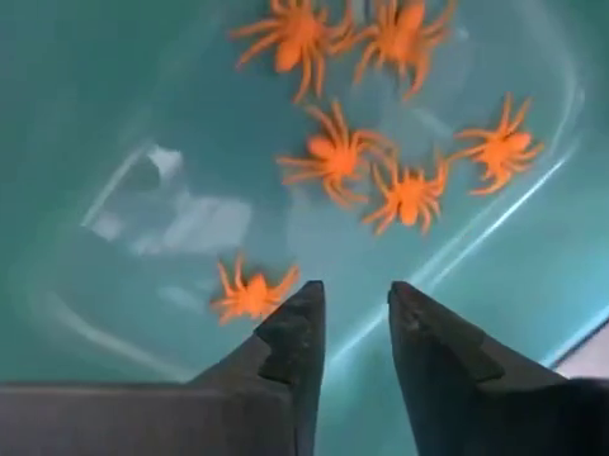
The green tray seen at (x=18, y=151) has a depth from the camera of 11 cm.
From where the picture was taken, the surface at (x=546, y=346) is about 12 cm away.
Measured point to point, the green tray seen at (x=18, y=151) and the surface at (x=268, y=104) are 6 cm apart.
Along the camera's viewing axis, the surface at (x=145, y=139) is 11 cm out.
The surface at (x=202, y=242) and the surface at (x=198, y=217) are 1 cm apart.
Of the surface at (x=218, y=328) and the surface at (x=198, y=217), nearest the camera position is the surface at (x=198, y=217).
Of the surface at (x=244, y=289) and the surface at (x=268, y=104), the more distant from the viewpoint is the surface at (x=244, y=289).
